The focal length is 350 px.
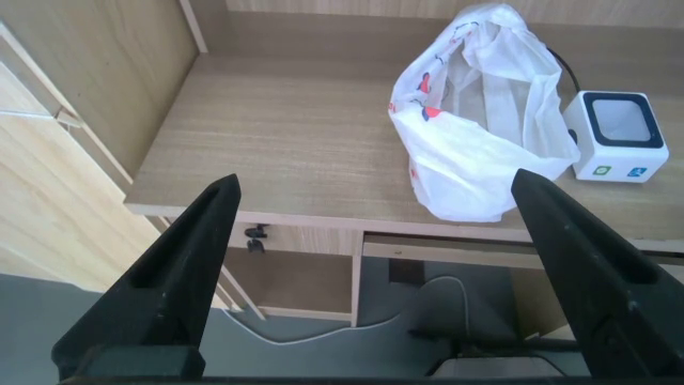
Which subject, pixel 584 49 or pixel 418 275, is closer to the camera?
pixel 584 49

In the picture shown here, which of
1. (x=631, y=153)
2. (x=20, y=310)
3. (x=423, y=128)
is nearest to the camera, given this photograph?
(x=423, y=128)

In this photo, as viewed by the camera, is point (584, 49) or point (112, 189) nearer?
point (112, 189)

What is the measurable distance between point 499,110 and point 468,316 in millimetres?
734

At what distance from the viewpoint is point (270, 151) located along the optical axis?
0.51 m

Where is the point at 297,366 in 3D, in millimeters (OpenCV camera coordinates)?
(-115, 468, 1010)

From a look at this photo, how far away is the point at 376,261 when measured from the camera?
117.8 cm

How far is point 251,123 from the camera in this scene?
54.1cm

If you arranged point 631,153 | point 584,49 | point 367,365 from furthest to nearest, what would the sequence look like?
point 367,365
point 584,49
point 631,153

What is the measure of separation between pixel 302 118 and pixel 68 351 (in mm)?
504

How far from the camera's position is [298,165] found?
49.6cm

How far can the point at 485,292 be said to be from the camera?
43.77 inches

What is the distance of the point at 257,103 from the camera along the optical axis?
56.6 centimetres

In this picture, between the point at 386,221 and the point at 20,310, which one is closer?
the point at 386,221

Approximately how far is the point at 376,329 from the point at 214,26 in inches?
34.72

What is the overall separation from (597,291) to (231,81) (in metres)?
0.61

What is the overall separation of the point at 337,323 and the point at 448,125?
0.83 meters

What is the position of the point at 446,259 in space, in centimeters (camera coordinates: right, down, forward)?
(17.2, 9.3, 56.6)

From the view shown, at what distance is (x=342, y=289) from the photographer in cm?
100.5

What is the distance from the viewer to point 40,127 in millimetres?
418

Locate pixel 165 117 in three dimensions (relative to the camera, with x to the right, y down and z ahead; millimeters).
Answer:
(-282, -137, 577)

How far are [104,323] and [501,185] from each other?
403 mm

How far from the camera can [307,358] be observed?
3.346ft
